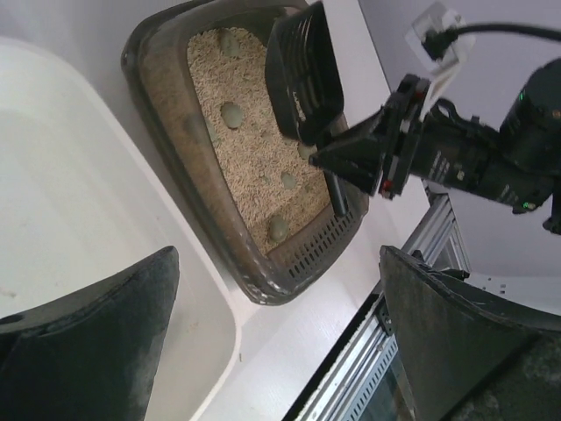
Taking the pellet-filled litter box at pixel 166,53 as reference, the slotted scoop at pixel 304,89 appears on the right side in the photo.
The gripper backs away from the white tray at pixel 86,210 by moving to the right.
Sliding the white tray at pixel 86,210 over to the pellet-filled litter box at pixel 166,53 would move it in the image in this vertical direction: up.
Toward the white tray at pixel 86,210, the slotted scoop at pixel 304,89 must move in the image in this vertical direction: down.
